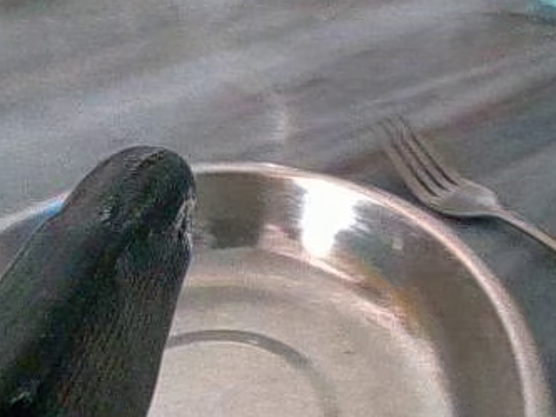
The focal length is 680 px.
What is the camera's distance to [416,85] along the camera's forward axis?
33.0cm

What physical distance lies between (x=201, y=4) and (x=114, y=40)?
0.228 ft

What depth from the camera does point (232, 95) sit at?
0.33m

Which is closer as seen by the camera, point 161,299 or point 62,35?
point 161,299

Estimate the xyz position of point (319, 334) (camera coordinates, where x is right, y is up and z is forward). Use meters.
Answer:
(0.013, -0.036, 0.200)

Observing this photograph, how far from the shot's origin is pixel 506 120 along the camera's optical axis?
0.30 metres

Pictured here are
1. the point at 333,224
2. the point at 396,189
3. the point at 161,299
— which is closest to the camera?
the point at 161,299

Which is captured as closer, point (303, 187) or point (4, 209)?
point (303, 187)

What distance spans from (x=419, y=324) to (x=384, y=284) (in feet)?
0.06

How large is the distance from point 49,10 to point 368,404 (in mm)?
345

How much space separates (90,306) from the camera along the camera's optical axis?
70 mm

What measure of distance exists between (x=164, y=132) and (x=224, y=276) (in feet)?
0.36

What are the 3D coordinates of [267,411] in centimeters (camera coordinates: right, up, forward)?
(-0.2, -5.3, 18.5)

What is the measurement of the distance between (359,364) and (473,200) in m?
0.09

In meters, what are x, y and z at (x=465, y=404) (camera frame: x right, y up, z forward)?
(0.048, -0.050, 0.170)

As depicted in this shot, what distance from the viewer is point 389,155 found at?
0.28m

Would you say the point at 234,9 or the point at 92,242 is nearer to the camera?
the point at 92,242

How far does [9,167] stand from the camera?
29.0cm

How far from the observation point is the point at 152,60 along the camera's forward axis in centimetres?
36.6

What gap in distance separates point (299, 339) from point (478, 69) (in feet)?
0.68

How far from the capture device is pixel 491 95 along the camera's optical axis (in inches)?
12.55

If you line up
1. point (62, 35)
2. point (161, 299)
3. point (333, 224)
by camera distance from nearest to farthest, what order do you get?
1. point (161, 299)
2. point (333, 224)
3. point (62, 35)

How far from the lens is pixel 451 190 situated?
25.6 cm
